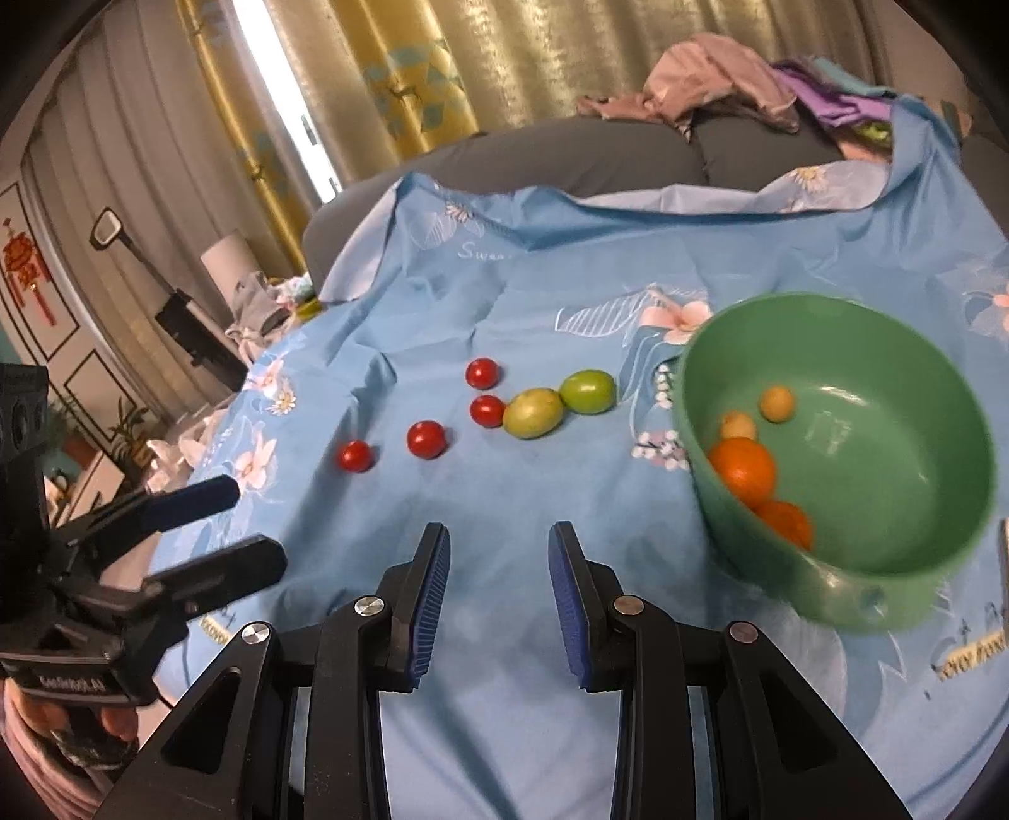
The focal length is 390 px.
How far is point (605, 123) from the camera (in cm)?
46.9
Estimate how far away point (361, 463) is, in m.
0.32
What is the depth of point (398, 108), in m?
0.74
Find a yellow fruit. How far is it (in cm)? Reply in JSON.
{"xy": [775, 400], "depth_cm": 21.6}
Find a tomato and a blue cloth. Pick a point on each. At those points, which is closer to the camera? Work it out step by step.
Tomato: pixel (425, 439), depth ≈ 30.0 cm
Blue cloth: pixel (544, 283), depth ≈ 45.3 cm
Comparison: 30.0 < 45.3
Answer: tomato
